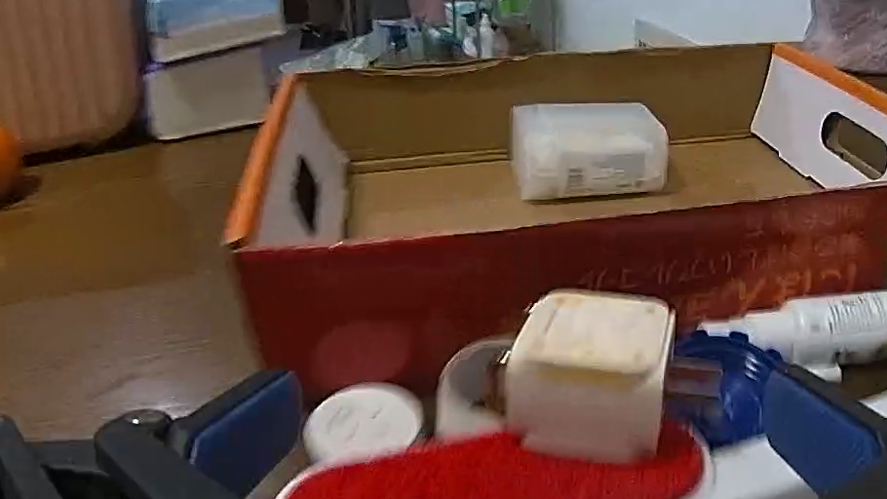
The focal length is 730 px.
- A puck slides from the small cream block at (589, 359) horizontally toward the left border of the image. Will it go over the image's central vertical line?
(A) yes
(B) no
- (A)
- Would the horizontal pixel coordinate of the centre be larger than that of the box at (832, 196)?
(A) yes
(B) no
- (B)
